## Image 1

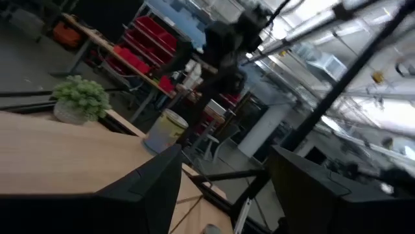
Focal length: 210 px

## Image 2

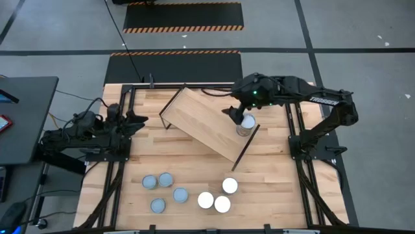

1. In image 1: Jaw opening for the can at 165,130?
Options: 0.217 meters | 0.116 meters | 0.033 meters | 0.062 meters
0.062 meters
